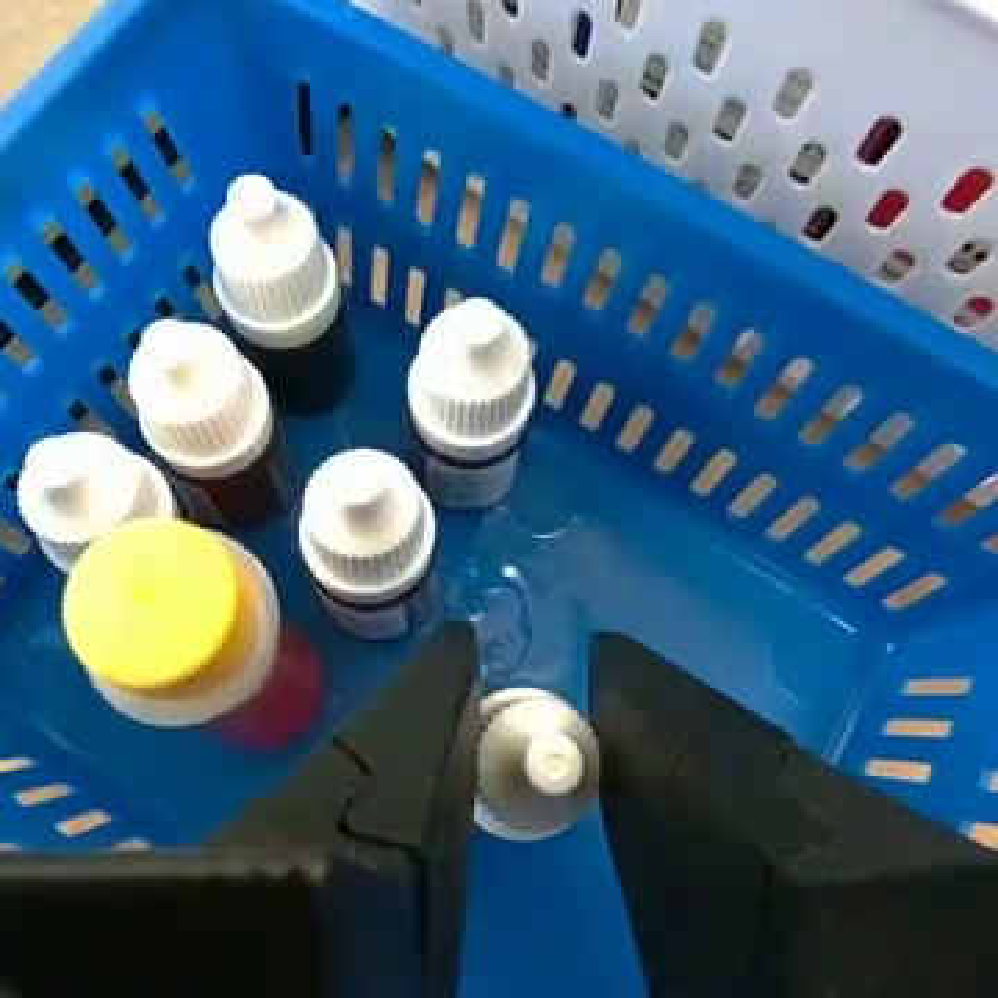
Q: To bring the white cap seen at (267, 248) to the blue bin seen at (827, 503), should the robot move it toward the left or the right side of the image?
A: right
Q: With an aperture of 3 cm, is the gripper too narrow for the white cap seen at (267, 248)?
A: nope
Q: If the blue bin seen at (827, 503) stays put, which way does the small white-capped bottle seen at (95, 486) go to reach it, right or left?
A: right
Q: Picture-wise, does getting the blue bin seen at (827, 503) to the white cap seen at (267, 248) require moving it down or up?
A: up
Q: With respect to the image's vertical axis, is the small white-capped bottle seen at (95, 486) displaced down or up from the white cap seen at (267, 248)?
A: down
